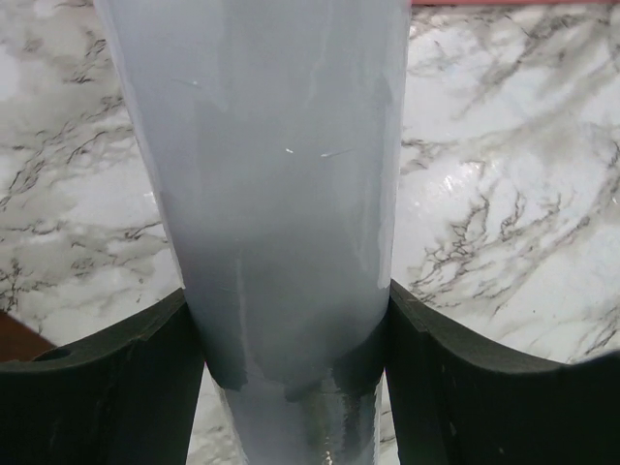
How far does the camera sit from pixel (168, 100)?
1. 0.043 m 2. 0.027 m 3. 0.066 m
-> 3
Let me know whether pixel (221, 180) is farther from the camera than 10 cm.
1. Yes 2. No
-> 2
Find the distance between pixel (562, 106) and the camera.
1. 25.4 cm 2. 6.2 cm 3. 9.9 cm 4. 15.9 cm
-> 1
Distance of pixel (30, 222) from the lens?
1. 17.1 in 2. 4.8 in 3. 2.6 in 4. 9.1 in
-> 4
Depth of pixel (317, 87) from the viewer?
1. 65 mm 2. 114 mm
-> 1
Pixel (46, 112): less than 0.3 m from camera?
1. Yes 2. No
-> 1
